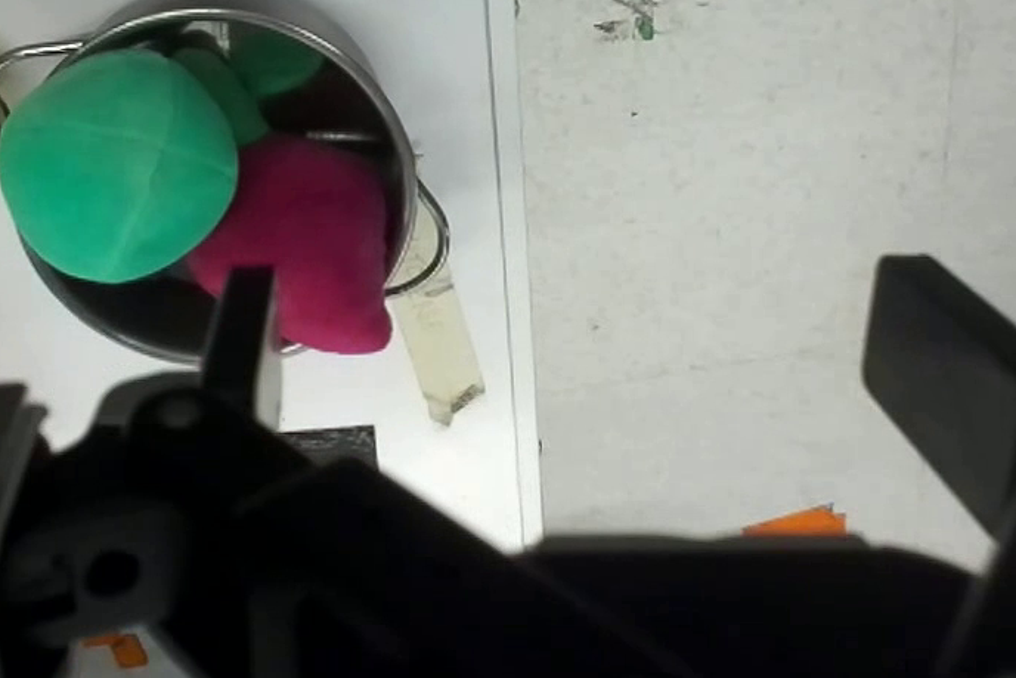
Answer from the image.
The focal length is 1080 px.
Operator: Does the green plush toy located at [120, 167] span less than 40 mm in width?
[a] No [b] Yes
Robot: a
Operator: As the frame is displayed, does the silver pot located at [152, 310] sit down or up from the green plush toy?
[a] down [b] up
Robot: a
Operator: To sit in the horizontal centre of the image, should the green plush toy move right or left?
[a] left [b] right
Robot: b
